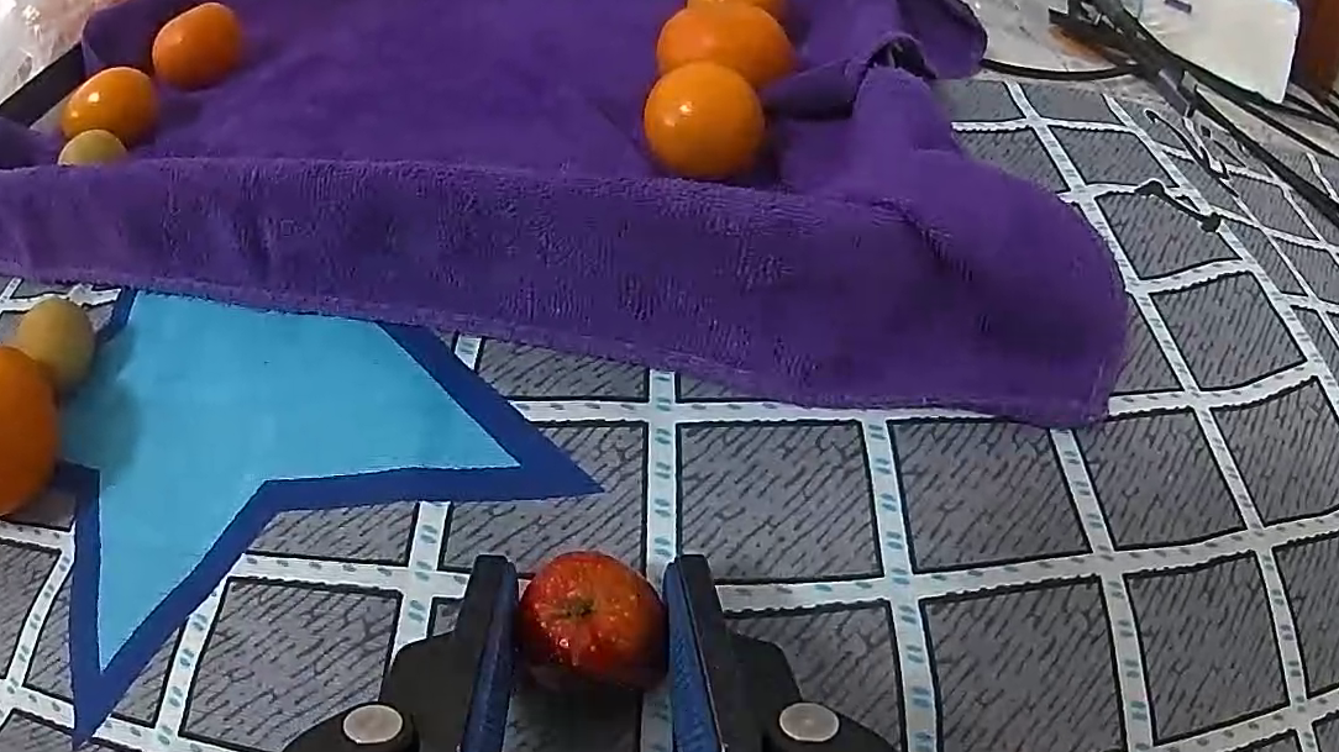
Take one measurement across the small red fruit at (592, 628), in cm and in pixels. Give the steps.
Physical span ≈ 1.8 cm
Edge pixels: (581, 676), (611, 557)
Span in the image = √((611 - 581)² + (676 - 557)²) = 123 px
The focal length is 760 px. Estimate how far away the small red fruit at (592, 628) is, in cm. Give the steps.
Distance from the camera = focal length · physical span / span in the image = 760 · 1.8 / 123 = 11.1 cm
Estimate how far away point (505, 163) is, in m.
0.201
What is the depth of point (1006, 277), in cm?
13.0
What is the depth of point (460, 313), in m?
0.163
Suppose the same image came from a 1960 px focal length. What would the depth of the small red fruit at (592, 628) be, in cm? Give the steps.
Distance from the camera = focal length · physical span / span in the image = 1960 · 1.8 / 123 = 28.7 cm
